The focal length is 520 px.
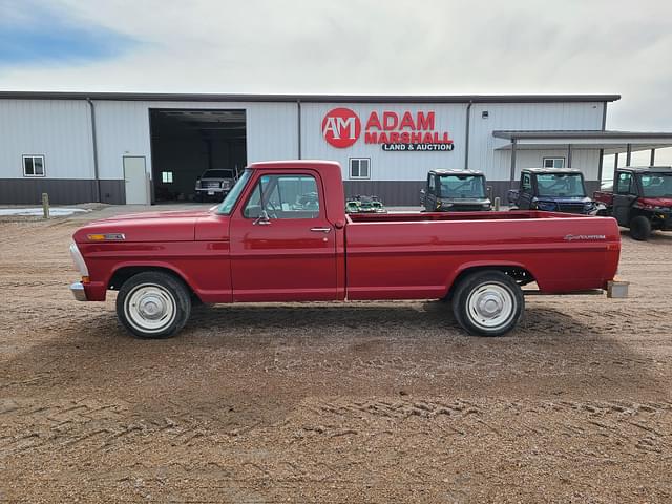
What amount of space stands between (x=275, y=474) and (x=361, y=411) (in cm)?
99

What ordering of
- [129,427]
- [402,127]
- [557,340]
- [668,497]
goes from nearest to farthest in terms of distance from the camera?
[668,497] → [129,427] → [557,340] → [402,127]

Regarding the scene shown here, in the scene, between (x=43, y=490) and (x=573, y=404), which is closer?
(x=43, y=490)

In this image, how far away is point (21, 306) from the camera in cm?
716

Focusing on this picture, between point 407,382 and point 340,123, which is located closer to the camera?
point 407,382

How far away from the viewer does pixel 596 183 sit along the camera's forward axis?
26859 millimetres

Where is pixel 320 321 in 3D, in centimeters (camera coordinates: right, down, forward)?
(-19, 86, 636)

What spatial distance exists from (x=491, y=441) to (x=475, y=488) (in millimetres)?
570

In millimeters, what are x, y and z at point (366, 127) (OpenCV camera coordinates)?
(1528, -6137, 25547)

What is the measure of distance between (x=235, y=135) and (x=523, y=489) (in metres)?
38.9

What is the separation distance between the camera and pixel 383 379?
181 inches

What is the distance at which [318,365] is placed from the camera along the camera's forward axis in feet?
16.1

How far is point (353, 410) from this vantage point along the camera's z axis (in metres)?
4.01

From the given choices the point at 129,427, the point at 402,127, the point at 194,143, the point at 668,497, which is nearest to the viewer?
the point at 668,497

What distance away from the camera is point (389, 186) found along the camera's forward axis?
26.1m

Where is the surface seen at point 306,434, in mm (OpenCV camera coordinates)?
(-211, 1287, 3660)

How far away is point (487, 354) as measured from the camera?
5238mm

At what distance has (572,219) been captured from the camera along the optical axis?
18.6 ft

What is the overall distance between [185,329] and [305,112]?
2095 cm

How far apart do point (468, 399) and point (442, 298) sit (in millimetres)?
1999

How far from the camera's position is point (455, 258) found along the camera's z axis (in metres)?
5.65

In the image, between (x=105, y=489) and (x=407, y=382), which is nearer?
(x=105, y=489)

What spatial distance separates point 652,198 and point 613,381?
11.9 meters
